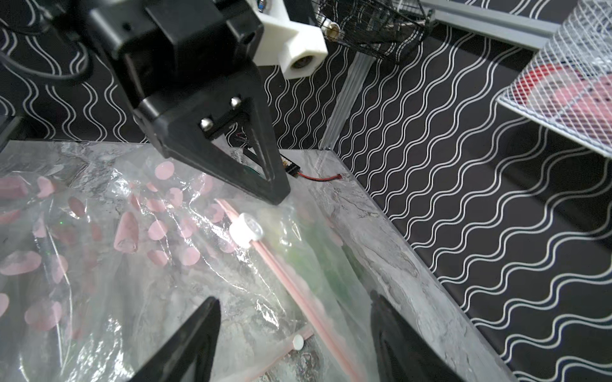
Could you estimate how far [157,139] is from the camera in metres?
0.123

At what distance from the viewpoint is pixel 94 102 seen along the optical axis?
0.431m

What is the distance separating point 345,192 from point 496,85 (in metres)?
0.349

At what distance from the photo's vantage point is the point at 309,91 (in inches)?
24.25

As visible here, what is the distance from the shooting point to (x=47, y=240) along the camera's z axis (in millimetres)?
277

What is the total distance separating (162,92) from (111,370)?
0.268 meters

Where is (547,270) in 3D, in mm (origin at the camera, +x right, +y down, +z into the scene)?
(424, 132, 363)

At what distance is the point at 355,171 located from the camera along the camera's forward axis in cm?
67.7

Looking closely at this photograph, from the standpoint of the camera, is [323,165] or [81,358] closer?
[81,358]

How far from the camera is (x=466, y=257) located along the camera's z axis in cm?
45.1

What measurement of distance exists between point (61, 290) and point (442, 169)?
25.70 inches

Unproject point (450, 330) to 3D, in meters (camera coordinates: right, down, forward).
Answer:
(0.269, 0.235, 0.375)

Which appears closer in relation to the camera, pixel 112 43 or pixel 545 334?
pixel 112 43

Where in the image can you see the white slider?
(246, 229)

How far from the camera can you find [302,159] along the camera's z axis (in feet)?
2.016

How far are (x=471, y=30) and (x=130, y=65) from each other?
0.520 m

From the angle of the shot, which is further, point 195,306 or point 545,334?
point 545,334

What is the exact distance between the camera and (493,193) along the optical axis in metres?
0.409
